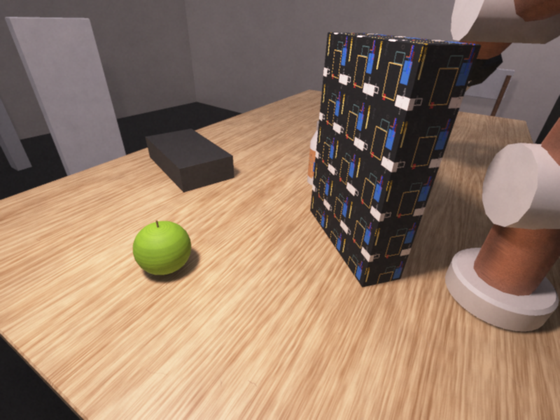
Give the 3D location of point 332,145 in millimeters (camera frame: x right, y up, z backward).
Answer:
(72, 89, -408)

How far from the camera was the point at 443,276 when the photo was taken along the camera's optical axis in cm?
40.1

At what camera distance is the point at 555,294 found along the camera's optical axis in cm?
33.4

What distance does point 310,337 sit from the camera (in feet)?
1.049

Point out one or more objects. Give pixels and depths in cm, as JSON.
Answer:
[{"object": "box", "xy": [190, 159], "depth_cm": 57.9}]

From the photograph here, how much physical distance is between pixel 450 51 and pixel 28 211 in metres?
0.636

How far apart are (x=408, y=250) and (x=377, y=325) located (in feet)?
0.321

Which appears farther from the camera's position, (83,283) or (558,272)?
(558,272)

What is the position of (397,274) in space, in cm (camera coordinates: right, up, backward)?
(15.2, -8.3, -38.6)

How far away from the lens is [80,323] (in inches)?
12.85

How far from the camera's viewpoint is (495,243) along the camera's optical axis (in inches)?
12.89

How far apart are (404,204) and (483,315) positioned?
0.519 ft

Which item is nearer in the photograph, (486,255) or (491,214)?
(491,214)

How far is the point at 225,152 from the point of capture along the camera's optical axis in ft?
2.001

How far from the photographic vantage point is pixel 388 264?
37.0 cm

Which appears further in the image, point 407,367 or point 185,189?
point 185,189

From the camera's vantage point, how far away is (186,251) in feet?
1.236

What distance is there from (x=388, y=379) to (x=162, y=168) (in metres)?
0.567
